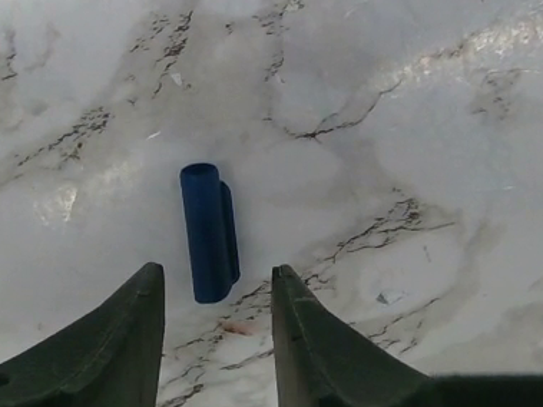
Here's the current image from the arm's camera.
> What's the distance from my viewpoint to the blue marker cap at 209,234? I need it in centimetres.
16.1 cm.
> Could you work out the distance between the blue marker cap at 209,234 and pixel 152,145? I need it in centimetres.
3.0 cm.
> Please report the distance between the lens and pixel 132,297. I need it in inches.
4.4 in.
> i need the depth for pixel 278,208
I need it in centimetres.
16.9 cm.
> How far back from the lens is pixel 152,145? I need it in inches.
6.2 in.
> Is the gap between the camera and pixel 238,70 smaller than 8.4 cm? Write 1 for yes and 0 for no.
0
